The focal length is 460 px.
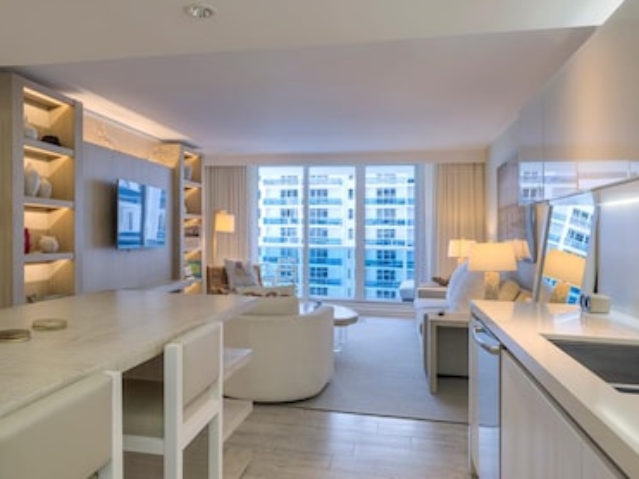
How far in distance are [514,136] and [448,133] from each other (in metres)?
0.96

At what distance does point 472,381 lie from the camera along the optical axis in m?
2.56

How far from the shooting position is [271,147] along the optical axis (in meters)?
7.06

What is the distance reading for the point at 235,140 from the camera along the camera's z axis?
6.47m

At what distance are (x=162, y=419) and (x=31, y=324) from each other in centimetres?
54

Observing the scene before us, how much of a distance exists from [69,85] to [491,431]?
4.14 metres

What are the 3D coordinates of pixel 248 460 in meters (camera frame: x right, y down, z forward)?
(-0.42, 1.29, 2.66)

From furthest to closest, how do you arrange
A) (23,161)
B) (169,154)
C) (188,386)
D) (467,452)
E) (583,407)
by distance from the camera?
(169,154), (23,161), (467,452), (188,386), (583,407)

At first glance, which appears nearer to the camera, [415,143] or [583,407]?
[583,407]

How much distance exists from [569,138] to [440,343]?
8.15 feet

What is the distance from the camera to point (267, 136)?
6.22 meters

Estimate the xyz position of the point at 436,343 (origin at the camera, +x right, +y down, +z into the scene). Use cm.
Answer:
(103, 94, 424)

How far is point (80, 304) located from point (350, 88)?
3.02 meters

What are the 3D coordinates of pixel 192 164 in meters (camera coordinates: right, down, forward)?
(-2.06, -1.19, 7.18)

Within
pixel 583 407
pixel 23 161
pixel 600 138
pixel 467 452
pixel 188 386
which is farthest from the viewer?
pixel 23 161

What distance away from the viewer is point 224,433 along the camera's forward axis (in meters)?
1.94

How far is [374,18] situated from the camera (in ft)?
6.98

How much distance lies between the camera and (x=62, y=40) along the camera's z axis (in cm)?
233

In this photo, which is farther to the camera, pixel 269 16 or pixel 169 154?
pixel 169 154

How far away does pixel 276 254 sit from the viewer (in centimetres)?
820

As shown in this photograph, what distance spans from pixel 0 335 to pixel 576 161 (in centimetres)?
239

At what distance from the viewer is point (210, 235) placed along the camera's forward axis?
318 inches

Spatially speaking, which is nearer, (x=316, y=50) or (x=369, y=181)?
(x=316, y=50)
